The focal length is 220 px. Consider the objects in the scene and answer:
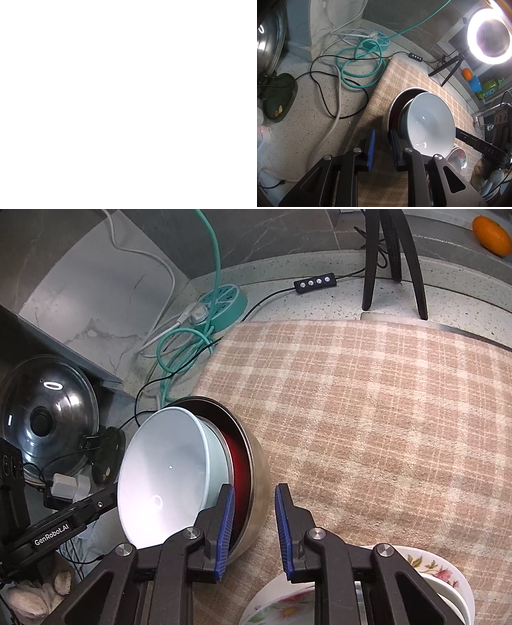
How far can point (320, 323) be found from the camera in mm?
247

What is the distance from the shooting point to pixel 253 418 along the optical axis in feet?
0.768

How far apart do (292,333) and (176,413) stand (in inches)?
6.94

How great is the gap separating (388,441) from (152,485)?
20.4 cm

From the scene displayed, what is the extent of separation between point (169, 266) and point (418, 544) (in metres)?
0.621

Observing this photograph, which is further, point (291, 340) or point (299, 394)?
point (291, 340)

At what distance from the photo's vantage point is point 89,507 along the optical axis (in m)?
0.139

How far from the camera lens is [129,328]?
0.381 metres

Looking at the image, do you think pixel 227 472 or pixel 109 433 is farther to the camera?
pixel 109 433

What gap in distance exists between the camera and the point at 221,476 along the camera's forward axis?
132mm

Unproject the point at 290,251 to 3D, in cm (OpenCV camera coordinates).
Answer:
(6.1, -29.3, 31.6)

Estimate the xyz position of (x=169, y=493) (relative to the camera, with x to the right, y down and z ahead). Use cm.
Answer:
(-7.3, 6.4, 17.3)

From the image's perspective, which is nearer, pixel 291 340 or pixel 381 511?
pixel 381 511

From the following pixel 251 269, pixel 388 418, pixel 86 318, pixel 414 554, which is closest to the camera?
pixel 414 554

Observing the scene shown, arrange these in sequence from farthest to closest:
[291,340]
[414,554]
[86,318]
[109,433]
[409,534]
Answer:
[109,433] > [86,318] > [291,340] > [409,534] > [414,554]

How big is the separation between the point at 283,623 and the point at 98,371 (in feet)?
1.634

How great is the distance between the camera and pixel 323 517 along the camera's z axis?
6.53 inches

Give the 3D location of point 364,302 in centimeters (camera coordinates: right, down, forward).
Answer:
(14.8, -16.0, 25.5)

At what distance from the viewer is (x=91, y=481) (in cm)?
38.6

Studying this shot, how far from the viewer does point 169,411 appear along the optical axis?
0.158 metres

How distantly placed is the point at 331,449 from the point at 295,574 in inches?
5.29

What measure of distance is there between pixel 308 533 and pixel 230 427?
0.096 m

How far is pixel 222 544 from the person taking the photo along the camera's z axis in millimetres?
73
